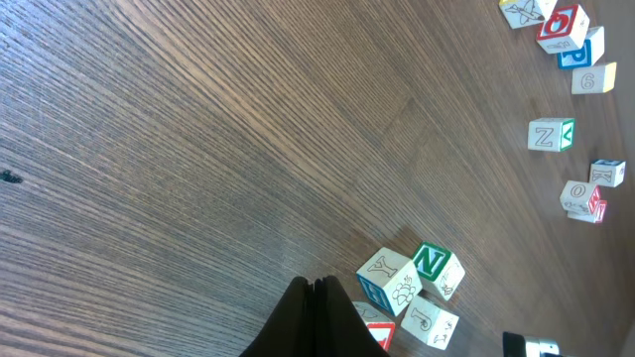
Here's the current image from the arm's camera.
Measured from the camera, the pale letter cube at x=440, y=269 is two hundred forty-four millimetres away.
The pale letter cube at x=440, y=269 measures thirty-nine millimetres across.
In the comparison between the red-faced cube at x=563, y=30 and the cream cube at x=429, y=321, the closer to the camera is the cream cube.
